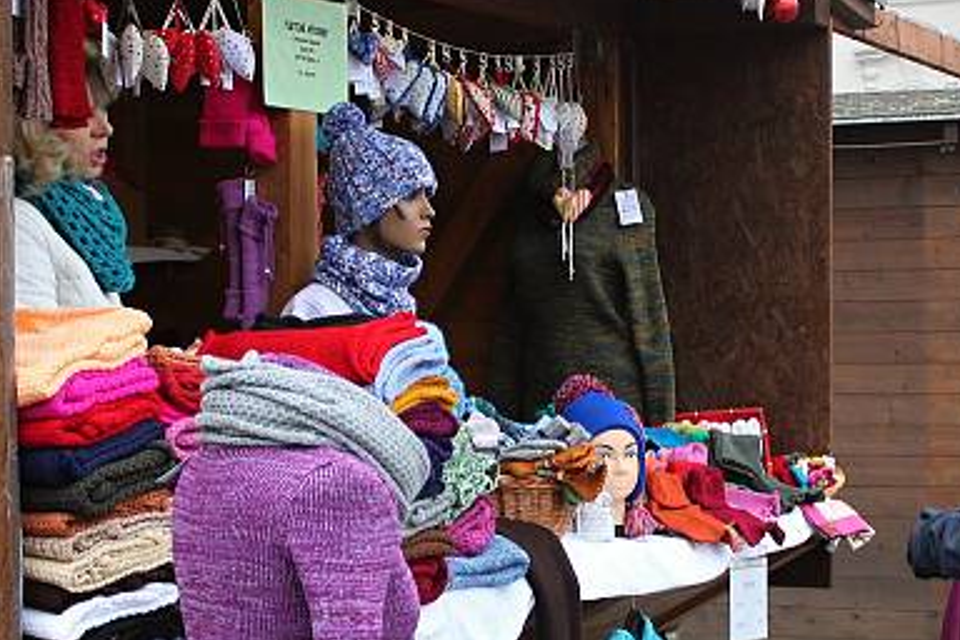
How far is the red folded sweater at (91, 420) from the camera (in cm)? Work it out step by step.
Endpoints: (18, 428), (162, 416)
True span ~ 22.0 cm
Apparent span = sqrt((162 - 18)**2 + (428 - 416)**2) = 144 px
Focal length ~ 2120 px
Distance from the camera = focal length * true span / apparent span = 2120 * 22.0 / 144 = 323.9 cm
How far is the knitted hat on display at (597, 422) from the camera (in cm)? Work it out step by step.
Endpoints: (564, 382), (642, 490)
True span ~ 32.4 cm
Apparent span = sqrt((642 - 564)**2 + (490 - 382)**2) = 133 px
Distance from the camera = focal length * true span / apparent span = 2120 * 32.4 / 133 = 516.5 cm
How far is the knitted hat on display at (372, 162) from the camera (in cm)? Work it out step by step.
Endpoints: (349, 103), (349, 238)
True span ~ 30.7 cm
Apparent span = 238 - 103 = 135 px
Distance from the camera = focal length * true span / apparent span = 2120 * 30.7 / 135 = 482.1 cm
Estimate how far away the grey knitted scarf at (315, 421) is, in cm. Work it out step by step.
Endpoints: (201, 386), (431, 464)
True span ~ 33.5 cm
Apparent span = sqrt((431 - 201)**2 + (464 - 386)**2) = 243 px
Distance from the camera = focal length * true span / apparent span = 2120 * 33.5 / 243 = 292.3 cm
